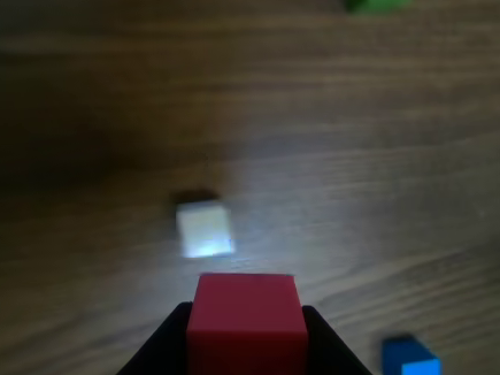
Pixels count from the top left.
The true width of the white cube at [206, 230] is 0.03 metres.
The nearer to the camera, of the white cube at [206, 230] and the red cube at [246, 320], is the red cube.
